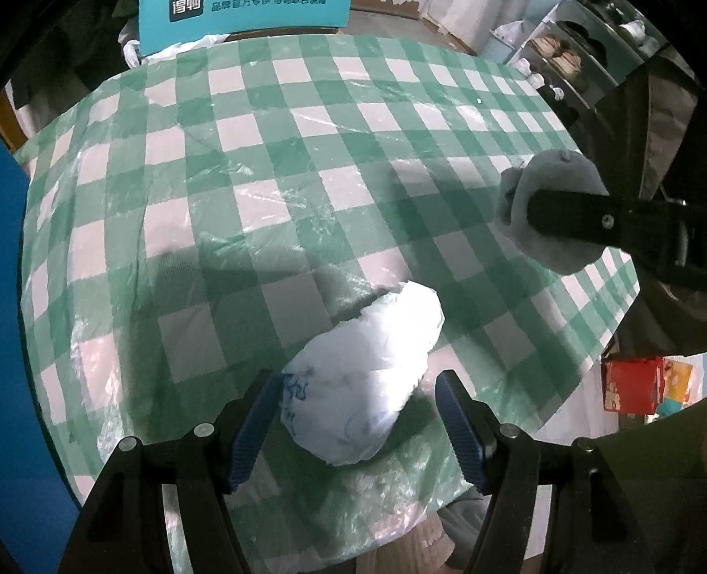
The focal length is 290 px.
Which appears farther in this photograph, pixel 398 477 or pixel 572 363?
pixel 572 363

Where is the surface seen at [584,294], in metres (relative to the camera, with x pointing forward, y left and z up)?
(0.209, -0.225, -0.004)

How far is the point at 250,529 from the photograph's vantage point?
9.4cm

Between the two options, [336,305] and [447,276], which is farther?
[447,276]

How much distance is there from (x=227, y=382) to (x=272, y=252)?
2.92 inches

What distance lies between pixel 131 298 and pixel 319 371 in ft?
0.35

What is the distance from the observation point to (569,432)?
0.64 meters

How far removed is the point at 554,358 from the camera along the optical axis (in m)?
0.16

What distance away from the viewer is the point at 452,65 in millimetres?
259

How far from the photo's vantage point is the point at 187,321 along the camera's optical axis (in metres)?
0.12

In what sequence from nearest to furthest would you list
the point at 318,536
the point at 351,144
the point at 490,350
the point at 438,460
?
1. the point at 318,536
2. the point at 438,460
3. the point at 490,350
4. the point at 351,144

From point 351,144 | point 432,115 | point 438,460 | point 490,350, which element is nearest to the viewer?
point 438,460

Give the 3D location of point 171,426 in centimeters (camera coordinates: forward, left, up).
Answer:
(10.3, 8.8, -6.6)

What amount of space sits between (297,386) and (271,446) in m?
0.04

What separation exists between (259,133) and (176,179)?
0.07m

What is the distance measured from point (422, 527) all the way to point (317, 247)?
274 mm

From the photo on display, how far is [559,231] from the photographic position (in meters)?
0.09

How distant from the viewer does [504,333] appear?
6.70 inches

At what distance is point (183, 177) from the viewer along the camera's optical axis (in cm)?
14.6

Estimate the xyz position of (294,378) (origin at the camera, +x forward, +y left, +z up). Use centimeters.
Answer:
(10.7, 2.4, -3.6)

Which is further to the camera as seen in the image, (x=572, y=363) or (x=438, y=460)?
(x=572, y=363)

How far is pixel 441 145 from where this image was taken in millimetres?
224

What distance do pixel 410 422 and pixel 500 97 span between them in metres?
0.39
